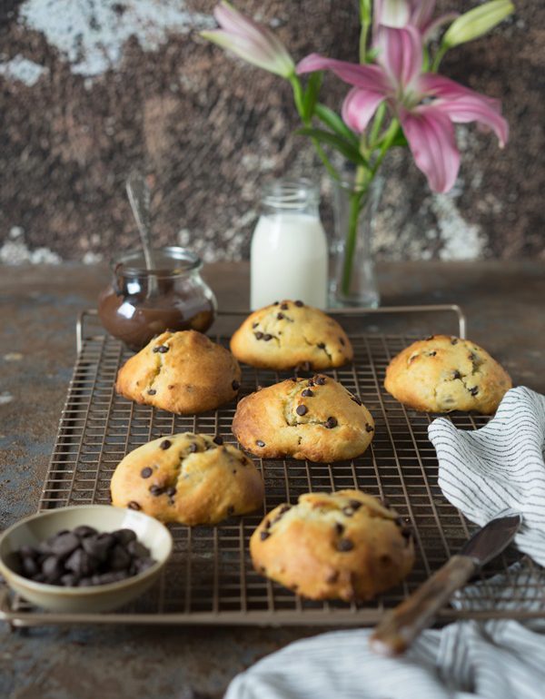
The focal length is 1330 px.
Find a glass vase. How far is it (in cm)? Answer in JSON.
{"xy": [353, 243], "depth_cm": 123.8}
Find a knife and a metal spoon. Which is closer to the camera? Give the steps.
Knife: at (441, 586), depth ≈ 80.6 cm
Metal spoon: at (143, 221), depth ≈ 114.0 cm
Compare the depths: 80.6 < 114.0
Answer: knife
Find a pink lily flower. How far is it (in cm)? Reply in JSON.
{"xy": [413, 103], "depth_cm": 116.1}
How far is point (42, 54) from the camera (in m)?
1.303
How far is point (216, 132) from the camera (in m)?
1.346
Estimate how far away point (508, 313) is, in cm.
128.2
